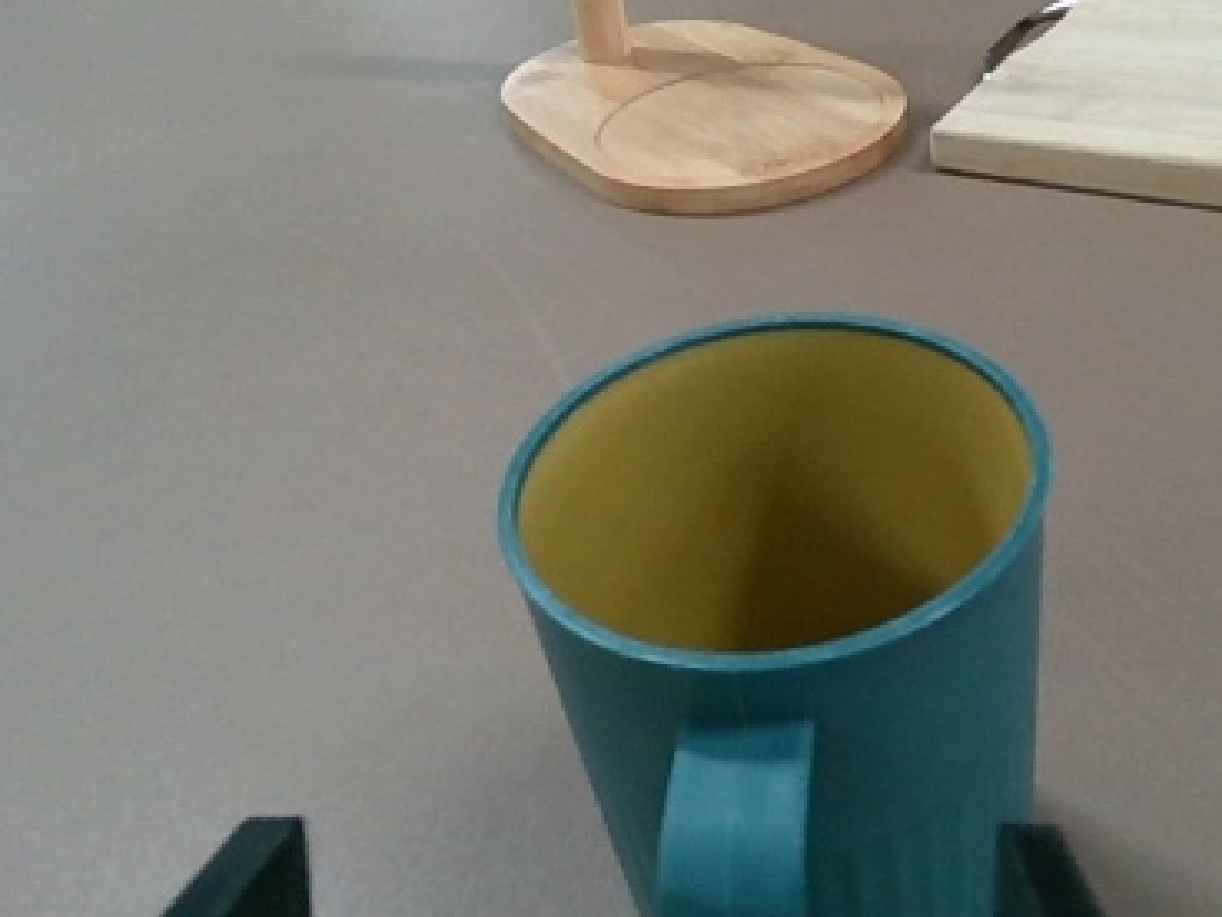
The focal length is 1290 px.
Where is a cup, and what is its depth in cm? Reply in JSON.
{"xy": [775, 523], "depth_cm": 25.2}
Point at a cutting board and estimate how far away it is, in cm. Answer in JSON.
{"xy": [1153, 98], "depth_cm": 47.6}
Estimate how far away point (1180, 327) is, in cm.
38.1
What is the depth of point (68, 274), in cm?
52.1
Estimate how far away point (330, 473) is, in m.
0.379
